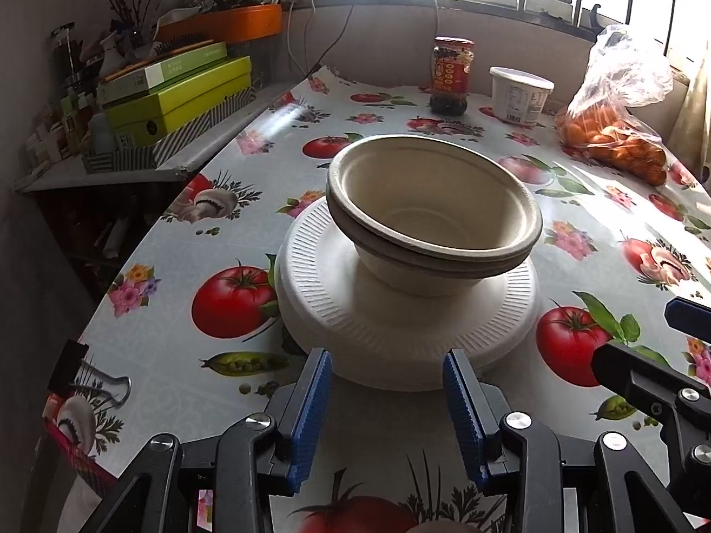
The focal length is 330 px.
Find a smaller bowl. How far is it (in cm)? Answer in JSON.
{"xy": [435, 219], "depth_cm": 24.2}
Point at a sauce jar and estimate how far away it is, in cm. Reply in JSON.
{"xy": [454, 53], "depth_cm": 43.5}
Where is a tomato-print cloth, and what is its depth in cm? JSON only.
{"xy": [387, 502], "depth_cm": 13.4}
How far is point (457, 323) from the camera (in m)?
0.194
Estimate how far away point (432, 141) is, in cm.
23.1
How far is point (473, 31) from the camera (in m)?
0.592
